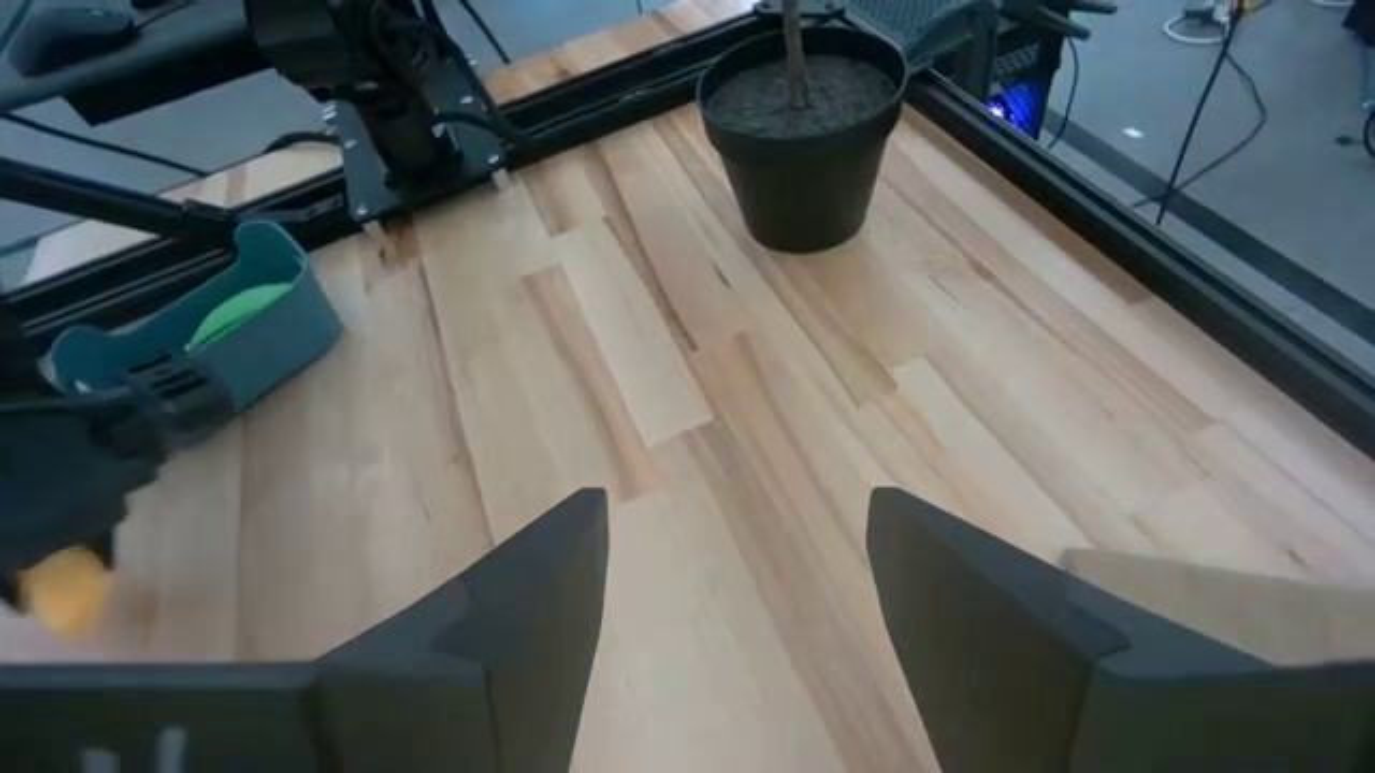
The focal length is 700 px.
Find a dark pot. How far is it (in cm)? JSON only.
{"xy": [804, 179], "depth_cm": 39.3}
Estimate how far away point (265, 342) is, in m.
0.42
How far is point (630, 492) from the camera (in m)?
0.37
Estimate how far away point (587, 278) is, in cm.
47.5
